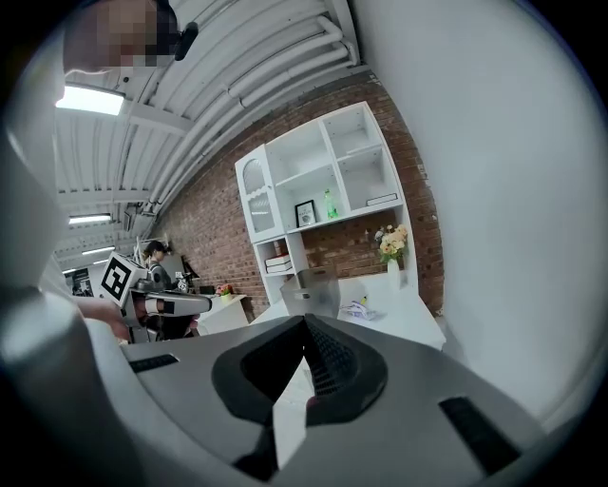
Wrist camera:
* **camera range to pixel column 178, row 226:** 2.098 metres
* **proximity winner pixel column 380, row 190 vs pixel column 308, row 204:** pixel column 380, row 190
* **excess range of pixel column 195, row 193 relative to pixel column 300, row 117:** 0.709 metres
